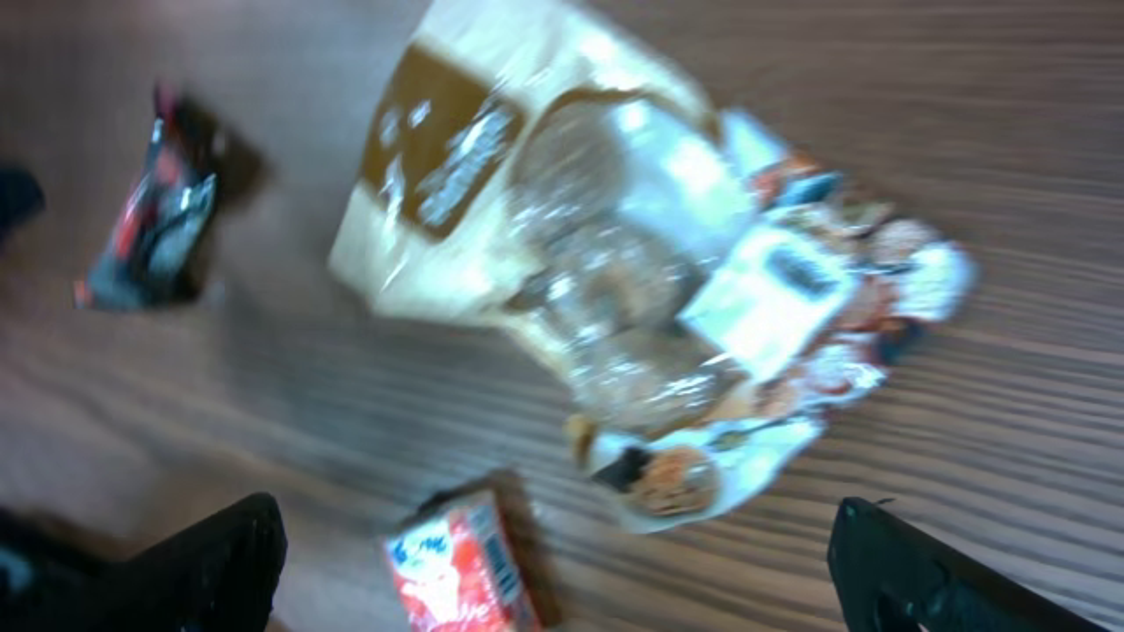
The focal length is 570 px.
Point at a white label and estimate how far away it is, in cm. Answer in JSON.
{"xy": [778, 288], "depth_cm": 19.9}
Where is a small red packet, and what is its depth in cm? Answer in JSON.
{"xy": [462, 590], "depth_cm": 24.6}
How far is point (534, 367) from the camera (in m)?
0.259
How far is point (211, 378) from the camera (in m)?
0.337
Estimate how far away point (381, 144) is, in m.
0.250
